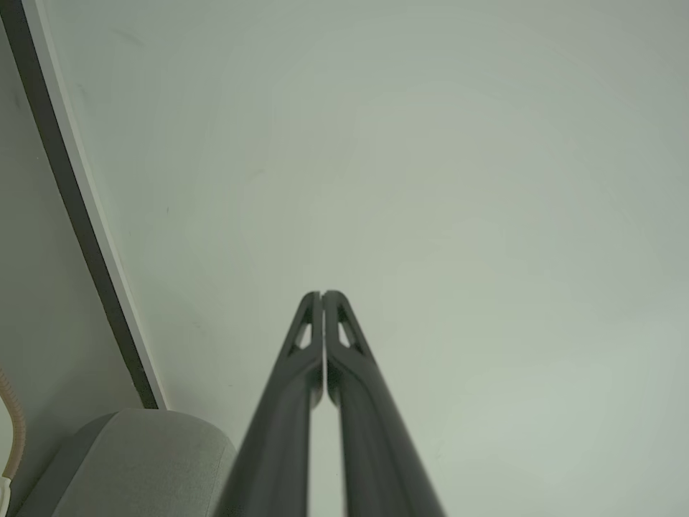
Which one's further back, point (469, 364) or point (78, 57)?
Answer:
point (469, 364)
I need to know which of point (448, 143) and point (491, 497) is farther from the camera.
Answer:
point (491, 497)
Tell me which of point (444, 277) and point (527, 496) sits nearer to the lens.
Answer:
point (444, 277)
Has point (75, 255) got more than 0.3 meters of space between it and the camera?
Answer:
yes
